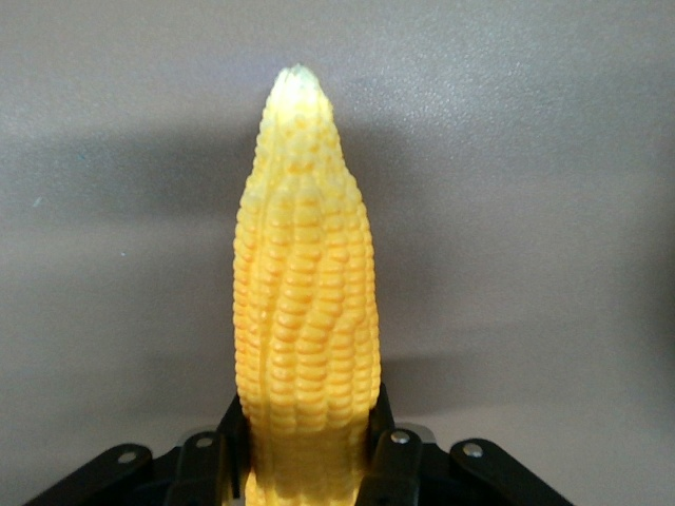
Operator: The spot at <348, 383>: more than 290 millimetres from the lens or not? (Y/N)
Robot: N
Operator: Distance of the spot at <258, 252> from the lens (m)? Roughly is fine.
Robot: approx. 0.12 metres
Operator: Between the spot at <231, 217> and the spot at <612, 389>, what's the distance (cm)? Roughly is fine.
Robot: approx. 16 centimetres
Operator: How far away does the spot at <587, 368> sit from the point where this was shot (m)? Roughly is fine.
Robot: approx. 0.16 metres
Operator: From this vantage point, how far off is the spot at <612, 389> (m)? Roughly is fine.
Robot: approx. 0.16 metres
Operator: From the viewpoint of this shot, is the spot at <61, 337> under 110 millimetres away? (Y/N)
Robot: N
